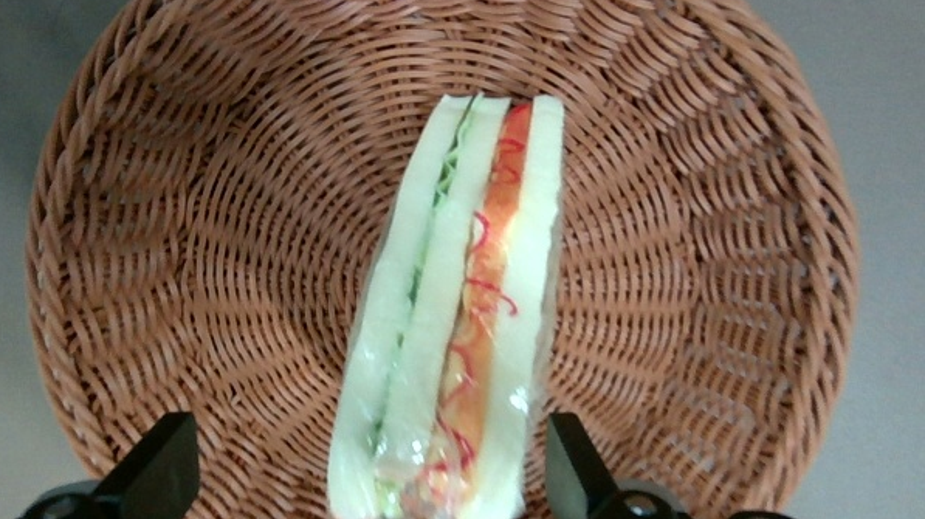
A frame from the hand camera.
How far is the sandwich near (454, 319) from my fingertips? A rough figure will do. The gap is 0.03 m.
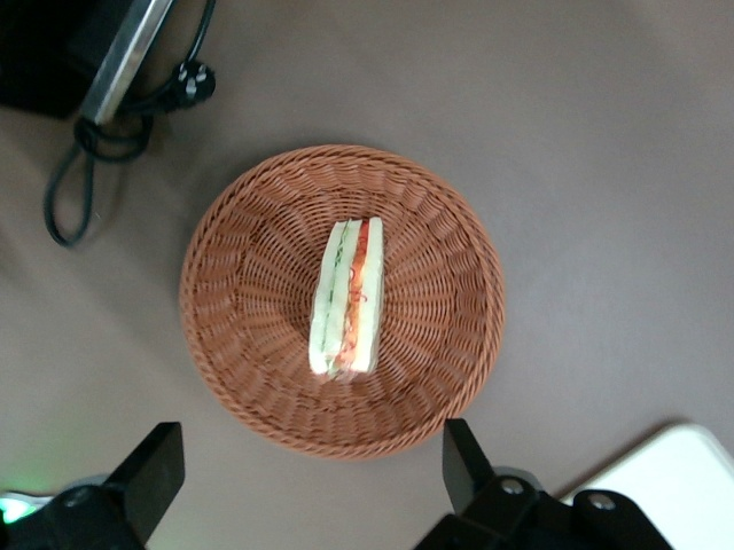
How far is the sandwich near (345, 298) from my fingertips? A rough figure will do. The gap is 0.20 m.
